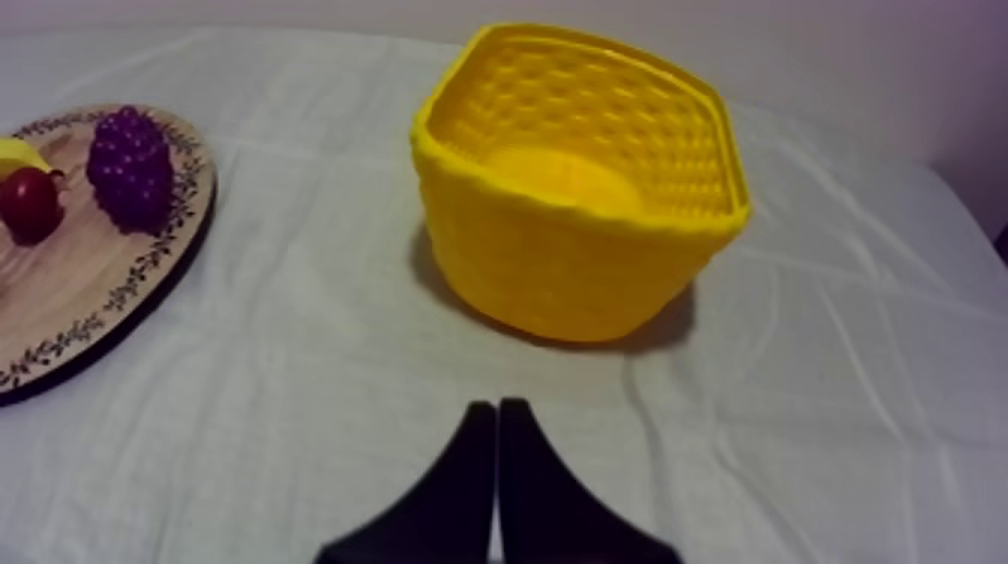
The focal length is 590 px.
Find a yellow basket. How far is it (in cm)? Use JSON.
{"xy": [561, 237], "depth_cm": 26.5}
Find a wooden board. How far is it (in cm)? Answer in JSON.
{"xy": [78, 281], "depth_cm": 28.8}
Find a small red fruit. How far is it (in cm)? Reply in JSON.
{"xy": [29, 192], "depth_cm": 28.4}
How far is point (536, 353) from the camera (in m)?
0.328
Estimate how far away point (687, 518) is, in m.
0.269
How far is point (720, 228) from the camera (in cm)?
26.5
